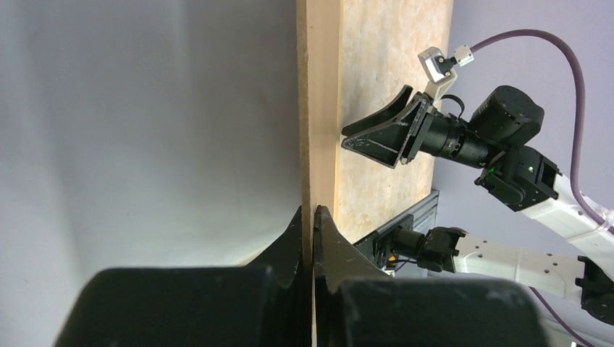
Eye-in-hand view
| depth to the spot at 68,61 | 8.5 in |
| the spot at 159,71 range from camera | 10.4 in |
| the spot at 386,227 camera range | 27.1 in |
